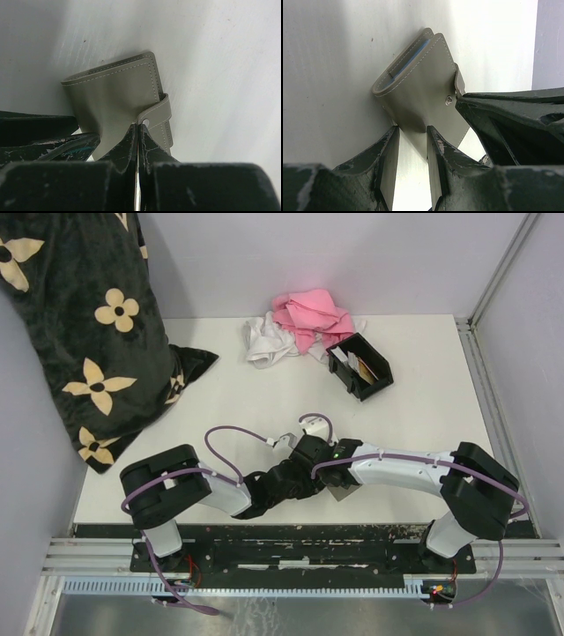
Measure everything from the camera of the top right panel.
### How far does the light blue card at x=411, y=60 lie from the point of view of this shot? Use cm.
14.5 cm

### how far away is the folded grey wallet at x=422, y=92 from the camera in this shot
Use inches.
5.6 in

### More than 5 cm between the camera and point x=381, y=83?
yes

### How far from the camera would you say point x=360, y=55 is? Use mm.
121 mm

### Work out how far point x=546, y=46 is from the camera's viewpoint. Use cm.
53.3 cm

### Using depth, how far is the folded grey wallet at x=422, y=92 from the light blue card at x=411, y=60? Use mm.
26 mm

